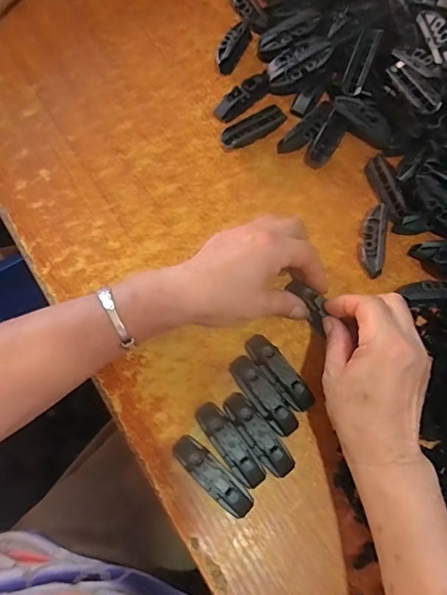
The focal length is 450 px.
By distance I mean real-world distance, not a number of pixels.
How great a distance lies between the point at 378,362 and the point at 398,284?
5.71 inches

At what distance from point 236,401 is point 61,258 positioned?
7.95 inches

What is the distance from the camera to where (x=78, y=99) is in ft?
1.532

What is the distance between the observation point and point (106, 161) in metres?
0.447

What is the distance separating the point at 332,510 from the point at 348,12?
1.609 ft

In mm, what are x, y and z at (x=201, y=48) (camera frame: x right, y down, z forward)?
(-25, -278, 505)

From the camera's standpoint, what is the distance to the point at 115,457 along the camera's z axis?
0.458 m

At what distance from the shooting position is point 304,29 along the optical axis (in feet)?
1.593

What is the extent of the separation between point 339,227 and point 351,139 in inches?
4.10

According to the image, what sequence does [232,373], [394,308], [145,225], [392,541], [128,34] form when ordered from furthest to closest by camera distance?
[128,34]
[145,225]
[232,373]
[394,308]
[392,541]

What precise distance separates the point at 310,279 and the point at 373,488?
0.172m

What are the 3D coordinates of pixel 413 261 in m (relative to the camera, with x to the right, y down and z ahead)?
(0.182, -0.035, 0.435)

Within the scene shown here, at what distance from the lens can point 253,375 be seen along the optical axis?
0.371 m

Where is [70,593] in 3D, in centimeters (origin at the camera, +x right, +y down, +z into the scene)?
(-12.0, 23.2, 35.5)

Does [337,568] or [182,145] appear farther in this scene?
[182,145]

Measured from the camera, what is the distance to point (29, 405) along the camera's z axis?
307 mm

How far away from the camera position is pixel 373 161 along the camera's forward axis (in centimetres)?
46.1

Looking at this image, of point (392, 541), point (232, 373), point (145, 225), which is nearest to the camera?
point (392, 541)

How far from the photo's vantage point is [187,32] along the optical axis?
20.09 inches

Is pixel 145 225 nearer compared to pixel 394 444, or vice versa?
pixel 394 444

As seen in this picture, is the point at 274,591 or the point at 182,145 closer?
the point at 274,591

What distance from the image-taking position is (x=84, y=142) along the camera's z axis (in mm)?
452

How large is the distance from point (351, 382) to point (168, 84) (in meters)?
0.365
